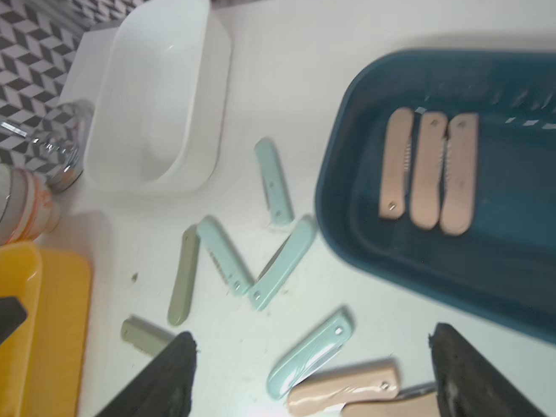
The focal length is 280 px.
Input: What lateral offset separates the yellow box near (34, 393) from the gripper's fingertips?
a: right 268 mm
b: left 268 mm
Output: b
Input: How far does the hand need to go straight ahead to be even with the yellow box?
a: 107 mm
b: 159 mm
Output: a
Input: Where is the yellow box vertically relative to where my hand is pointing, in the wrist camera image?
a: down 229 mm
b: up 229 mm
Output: a
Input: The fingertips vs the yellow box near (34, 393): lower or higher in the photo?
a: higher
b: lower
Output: a
